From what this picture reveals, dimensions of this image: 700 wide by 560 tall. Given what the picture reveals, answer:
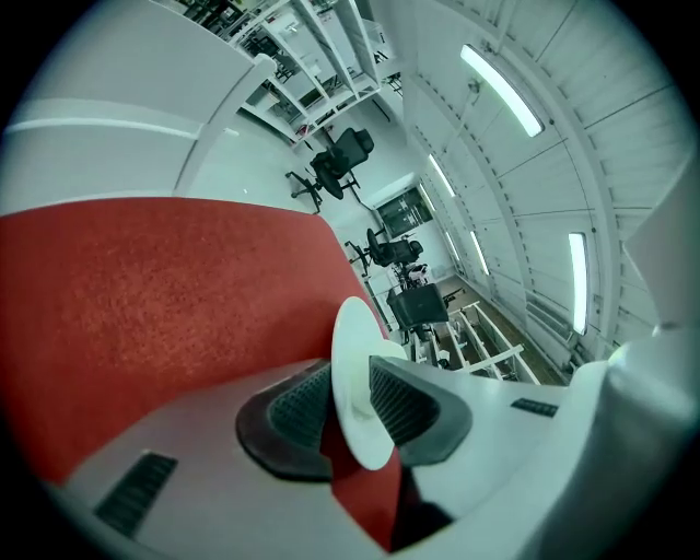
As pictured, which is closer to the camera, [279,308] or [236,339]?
[236,339]

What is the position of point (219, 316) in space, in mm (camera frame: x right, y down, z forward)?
(-67, 19, 72)

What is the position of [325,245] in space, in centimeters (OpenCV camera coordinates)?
(-2.8, -4.1, 19.6)

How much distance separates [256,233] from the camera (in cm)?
11.4

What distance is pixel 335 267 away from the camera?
0.639ft

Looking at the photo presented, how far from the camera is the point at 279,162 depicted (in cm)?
176.6

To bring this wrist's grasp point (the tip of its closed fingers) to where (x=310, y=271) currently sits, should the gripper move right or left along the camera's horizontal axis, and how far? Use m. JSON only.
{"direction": "left", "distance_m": 0.044}

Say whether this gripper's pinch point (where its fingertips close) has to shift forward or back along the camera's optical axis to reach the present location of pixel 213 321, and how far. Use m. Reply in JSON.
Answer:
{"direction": "back", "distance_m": 0.041}

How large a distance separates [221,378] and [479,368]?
9.939 feet

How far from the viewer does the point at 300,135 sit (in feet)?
7.41

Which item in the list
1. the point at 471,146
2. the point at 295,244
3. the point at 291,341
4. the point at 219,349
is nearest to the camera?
the point at 219,349

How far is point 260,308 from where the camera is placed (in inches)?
3.75

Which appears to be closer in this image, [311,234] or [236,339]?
[236,339]

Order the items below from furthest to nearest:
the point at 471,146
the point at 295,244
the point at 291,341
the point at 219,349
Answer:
the point at 471,146 → the point at 295,244 → the point at 291,341 → the point at 219,349

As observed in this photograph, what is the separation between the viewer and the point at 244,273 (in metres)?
0.09

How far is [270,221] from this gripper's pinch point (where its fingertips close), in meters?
0.13

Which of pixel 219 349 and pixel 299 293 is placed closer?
pixel 219 349

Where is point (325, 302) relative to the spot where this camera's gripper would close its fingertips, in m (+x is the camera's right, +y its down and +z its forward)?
(-0.030, -0.032, 0.043)

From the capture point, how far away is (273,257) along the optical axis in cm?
12.1

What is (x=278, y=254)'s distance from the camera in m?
0.13

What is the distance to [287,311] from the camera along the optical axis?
112 mm

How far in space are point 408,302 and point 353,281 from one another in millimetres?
1649

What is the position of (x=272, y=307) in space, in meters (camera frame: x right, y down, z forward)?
(-0.050, 0.019, 0.103)

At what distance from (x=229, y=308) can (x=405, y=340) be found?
10.740 ft

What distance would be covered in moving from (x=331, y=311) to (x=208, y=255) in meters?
0.11

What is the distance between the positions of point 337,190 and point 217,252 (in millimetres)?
2001
